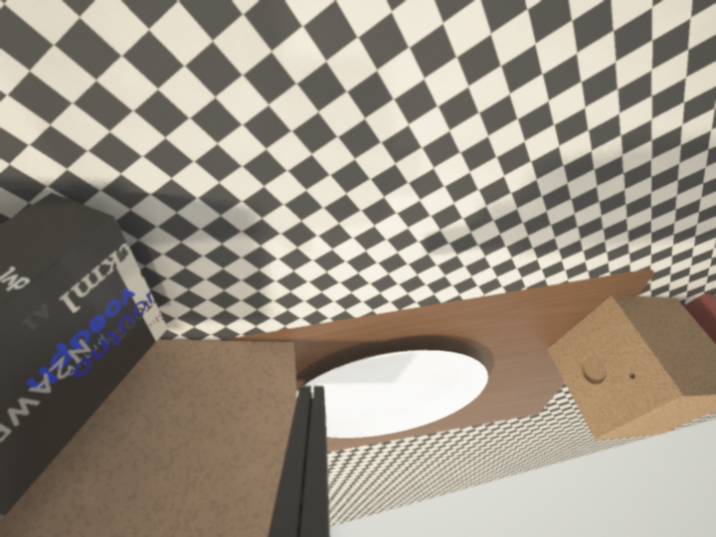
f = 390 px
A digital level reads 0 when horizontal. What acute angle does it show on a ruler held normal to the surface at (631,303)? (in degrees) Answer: 0°
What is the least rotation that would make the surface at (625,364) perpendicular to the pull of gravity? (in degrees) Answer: 90°
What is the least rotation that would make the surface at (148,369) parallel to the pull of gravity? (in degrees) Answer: 0°
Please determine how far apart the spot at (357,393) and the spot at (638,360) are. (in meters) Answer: 0.194 m
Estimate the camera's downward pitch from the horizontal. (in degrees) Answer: 40°
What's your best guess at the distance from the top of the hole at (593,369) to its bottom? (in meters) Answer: 0.003 m
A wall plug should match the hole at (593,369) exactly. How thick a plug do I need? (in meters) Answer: 0.021 m
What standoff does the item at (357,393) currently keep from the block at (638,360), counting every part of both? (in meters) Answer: 0.053 m
